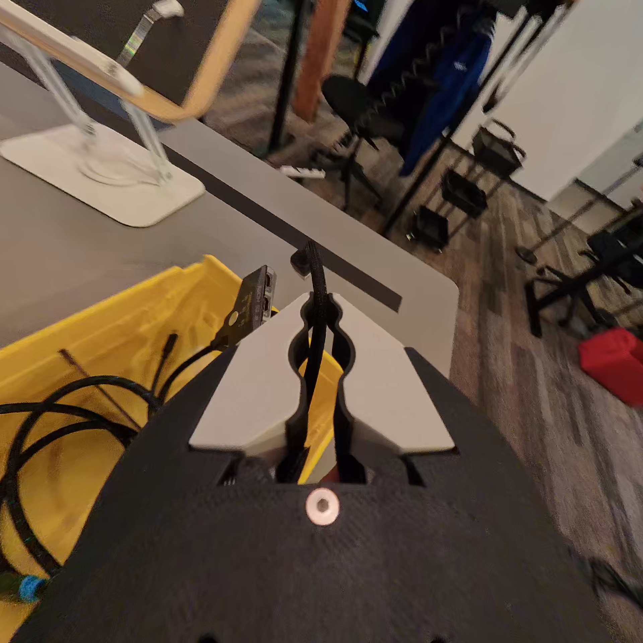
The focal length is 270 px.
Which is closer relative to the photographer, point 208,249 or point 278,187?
point 208,249

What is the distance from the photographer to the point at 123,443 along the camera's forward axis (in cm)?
23.2

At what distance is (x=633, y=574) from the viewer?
1166mm

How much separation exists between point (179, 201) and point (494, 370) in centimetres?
174.6

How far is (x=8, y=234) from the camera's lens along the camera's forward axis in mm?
321

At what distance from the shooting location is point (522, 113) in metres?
3.226

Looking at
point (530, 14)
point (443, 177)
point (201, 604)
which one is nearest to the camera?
point (201, 604)

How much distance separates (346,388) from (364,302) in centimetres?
40.6

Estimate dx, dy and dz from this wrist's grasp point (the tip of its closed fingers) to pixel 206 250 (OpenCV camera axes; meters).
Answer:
(-0.177, -0.094, 0.260)

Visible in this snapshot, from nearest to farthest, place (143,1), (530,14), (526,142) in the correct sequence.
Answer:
(143,1) → (530,14) → (526,142)

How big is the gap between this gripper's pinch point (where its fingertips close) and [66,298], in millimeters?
328

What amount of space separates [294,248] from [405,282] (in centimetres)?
23.2

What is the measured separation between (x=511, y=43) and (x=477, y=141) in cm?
40.5

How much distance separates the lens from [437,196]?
2.711 m

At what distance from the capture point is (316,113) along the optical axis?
2507mm

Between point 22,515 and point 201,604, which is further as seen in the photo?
point 22,515

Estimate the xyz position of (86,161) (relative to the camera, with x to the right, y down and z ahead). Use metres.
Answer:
(-0.358, -0.244, 0.412)

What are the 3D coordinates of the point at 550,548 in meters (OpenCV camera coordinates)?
(0.041, 0.040, 0.048)

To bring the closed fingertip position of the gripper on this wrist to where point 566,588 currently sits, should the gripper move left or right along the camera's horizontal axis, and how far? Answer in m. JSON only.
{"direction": "right", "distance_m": 0.039}

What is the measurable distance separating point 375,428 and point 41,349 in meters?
0.252

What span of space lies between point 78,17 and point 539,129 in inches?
182.24

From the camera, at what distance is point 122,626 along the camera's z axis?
0.037 m

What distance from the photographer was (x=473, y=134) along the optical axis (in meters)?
3.578

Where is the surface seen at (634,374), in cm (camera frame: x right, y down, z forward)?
(199.3, 33.6, 171.8)

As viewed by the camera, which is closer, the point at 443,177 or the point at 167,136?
the point at 167,136

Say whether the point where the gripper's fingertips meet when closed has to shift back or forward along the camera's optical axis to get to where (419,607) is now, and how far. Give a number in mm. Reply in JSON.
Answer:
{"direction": "back", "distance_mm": 114}

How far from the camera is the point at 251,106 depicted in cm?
224.6
